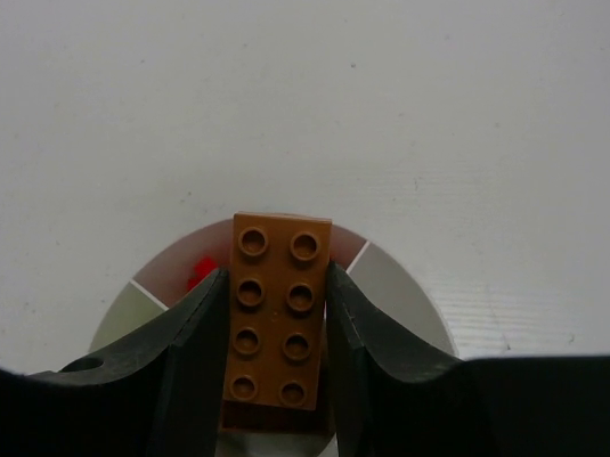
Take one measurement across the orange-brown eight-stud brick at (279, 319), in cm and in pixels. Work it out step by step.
Physical size ≈ 7.2 cm
Opposite edges: (274, 431), (284, 216)
Size in the image = √((284 − 274)² + (431 − 216)²) = 215 px
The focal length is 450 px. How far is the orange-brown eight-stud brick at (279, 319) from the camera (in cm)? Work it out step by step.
Depth = focal length × physical size ÷ size in the image = 450 × 7.2 ÷ 215 = 15.1 cm
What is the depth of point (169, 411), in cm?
7.5
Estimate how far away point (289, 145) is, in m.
0.329
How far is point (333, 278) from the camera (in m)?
0.129
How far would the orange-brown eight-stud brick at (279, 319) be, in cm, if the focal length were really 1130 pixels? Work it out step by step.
Depth = focal length × physical size ÷ size in the image = 1130 × 7.2 ÷ 215 = 37.8 cm
